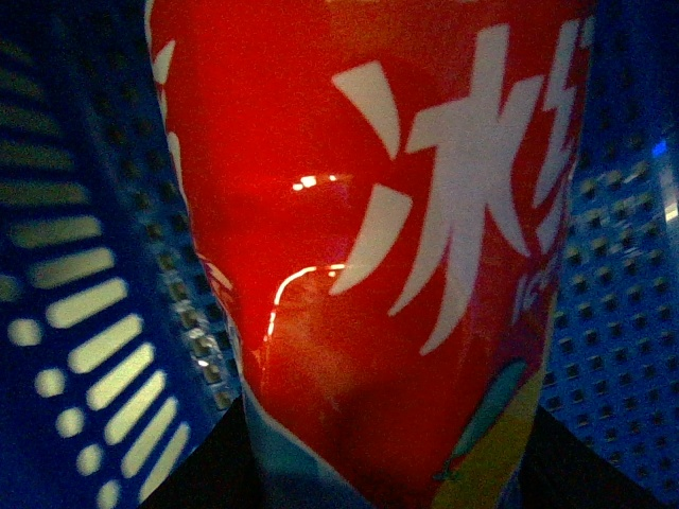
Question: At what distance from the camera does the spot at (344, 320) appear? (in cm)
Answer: 6.1cm

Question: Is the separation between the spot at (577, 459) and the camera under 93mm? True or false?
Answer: true

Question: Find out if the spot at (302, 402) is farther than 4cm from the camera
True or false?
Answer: true

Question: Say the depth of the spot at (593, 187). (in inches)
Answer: 8.1in

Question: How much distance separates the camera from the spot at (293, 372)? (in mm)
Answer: 62mm

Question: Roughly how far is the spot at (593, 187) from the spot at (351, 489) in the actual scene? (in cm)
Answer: 20.1cm

